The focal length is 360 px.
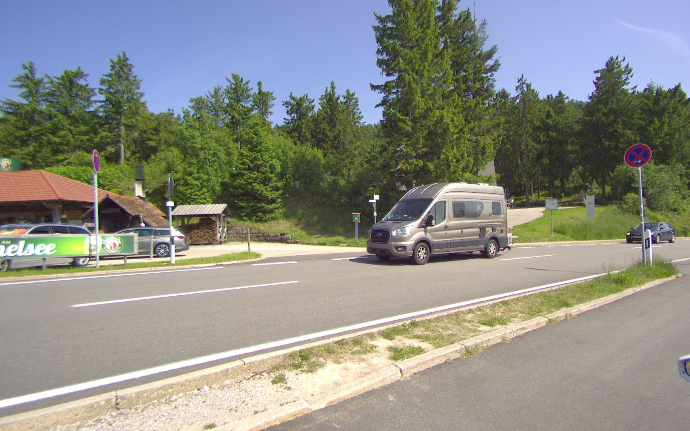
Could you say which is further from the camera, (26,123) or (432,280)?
(26,123)

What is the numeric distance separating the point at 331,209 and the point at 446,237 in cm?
1869

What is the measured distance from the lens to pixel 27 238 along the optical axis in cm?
907

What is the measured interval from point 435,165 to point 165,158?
94.8ft

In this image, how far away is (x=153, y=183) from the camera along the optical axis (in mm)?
34780

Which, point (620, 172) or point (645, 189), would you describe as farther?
point (620, 172)

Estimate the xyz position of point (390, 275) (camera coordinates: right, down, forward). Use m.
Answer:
(1.09, 1.38, 8.47)

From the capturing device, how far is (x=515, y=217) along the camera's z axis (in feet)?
116

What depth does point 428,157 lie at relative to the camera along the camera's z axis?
25.1 meters

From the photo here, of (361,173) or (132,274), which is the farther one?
(361,173)

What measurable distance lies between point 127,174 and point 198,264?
3425cm

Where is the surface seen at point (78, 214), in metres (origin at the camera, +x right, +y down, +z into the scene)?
(-18.62, -0.05, 25.20)

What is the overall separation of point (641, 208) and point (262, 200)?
4030 cm

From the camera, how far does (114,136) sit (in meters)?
57.0

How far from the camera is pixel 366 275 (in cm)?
852

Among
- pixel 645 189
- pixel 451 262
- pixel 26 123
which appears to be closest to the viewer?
pixel 451 262

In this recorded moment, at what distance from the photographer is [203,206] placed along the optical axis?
26.4 metres

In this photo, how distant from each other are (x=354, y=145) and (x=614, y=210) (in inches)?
1748

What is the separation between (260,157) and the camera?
31309 millimetres

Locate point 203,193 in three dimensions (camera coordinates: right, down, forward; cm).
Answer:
(-1175, -175, 2979)

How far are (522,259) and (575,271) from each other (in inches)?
97.8

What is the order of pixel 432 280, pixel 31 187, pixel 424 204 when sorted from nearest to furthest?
1. pixel 432 280
2. pixel 424 204
3. pixel 31 187

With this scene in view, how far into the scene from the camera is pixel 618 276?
7676mm
